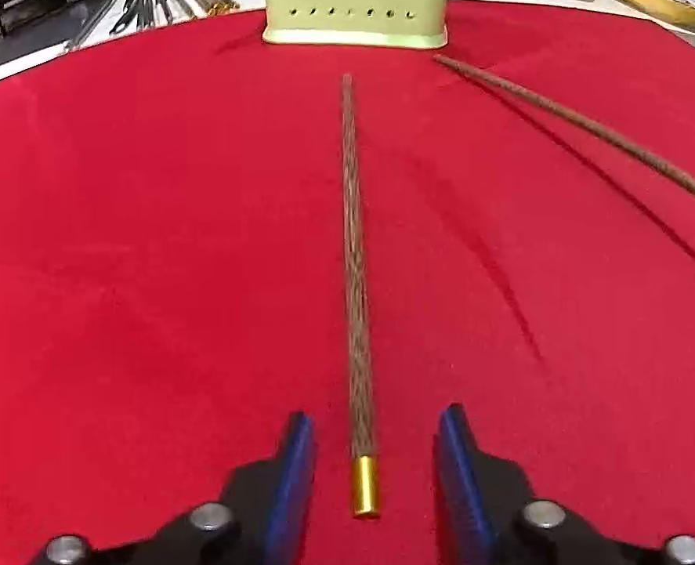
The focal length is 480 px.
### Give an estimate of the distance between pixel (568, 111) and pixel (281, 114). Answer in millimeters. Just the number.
166

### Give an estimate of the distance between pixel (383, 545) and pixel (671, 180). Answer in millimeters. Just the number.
241

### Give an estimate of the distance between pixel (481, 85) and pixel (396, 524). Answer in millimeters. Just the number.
263

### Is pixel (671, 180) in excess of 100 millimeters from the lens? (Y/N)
Y

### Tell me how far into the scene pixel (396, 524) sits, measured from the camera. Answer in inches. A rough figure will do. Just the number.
5

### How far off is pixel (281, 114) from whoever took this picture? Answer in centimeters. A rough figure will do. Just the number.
25

